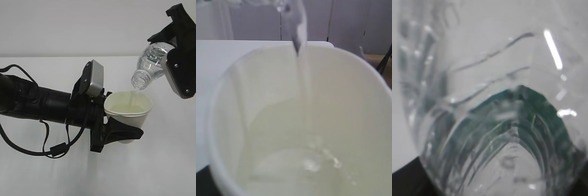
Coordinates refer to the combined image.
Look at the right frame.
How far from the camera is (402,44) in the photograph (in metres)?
0.287

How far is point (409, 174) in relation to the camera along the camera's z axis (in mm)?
73

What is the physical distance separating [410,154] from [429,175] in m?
0.372

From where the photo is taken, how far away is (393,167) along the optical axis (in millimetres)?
386

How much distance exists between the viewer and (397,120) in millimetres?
344

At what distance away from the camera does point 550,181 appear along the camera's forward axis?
0.100 metres

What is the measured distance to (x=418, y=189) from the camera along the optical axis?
6.3cm

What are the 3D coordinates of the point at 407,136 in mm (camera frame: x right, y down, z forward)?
(-150, 70, 379)

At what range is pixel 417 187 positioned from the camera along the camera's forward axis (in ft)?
0.212

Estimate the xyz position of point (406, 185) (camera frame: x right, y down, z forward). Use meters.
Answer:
(-0.026, 0.027, 0.066)

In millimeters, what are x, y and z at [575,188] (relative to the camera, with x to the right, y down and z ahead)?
(30, 32, 70)

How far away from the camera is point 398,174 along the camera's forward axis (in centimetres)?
7.3

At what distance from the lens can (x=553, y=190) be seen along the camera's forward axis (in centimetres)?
9.8
